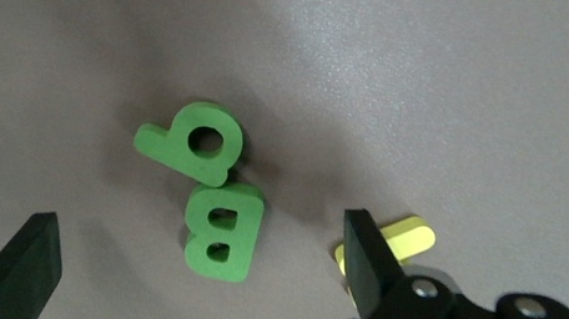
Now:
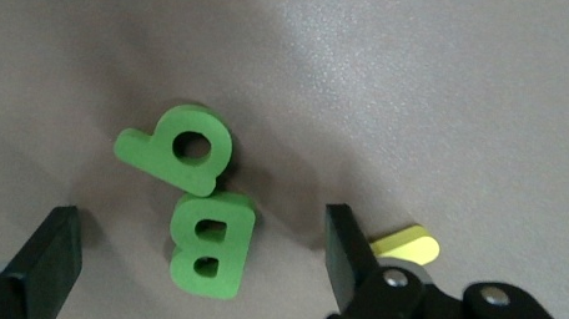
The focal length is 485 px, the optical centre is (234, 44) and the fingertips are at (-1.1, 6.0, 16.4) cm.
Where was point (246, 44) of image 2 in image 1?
[256, 45]
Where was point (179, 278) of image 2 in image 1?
[192, 262]
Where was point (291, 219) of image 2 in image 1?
[297, 208]
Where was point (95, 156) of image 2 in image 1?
[115, 148]
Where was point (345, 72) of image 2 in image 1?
[348, 73]
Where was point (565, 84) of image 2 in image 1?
[556, 85]
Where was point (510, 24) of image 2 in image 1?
[504, 28]
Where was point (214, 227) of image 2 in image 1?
[225, 215]
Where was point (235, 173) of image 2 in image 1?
[245, 165]
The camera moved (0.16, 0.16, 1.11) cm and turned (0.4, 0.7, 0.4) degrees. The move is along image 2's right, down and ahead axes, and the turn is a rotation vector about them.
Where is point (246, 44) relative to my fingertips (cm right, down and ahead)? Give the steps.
Match in image 1: (256, 45)
Lens distortion: small
Without the rotation = (256, 45) rotated by (-0.4, -0.7, -0.4) degrees = (250, 48)
Shift in x = 250 − 246 = 4 px, too small to triangulate
Estimated depth ≈ 14.5 cm
Right of the camera = (x − centre x) × depth ÷ focal length = (246 − 234) × 14.5 ÷ 485 = 0.4 cm
Down from the camera = (y − centre y) × depth ÷ focal length = (44 − 44) × 14.5 ÷ 485 = 0.0 cm
Offset = (right, down, depth) − fingertips = (0.4, 0.0, 14.5) − (-1.1, 6.0, 16.4) = (1.5, -6.0, -1.9) cm
Between the fingers? no
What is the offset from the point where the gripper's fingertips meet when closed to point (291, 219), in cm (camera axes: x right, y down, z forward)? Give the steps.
Match in image 1: (297, 208)
Lens distortion: small
Without the rotation = (297, 208) rotated by (-0.4, -0.7, -0.4) degrees = (292, 211)
Shift in y = 211 − 219 = -8 px, too small to triangulate
Estimated depth ≈ 15.2 cm
Right of the camera = (x − centre x) × depth ÷ focal length = (291 − 234) × 15.2 ÷ 485 = 1.8 cm
Down from the camera = (y − centre y) × depth ÷ focal length = (219 − 44) × 15.2 ÷ 485 = 5.5 cm
Offset = (right, down, depth) − fingertips = (1.8, 5.5, 15.2) − (-1.1, 6.0, 16.4) = (2.9, -0.5, -1.2) cm
Between the fingers? maybe
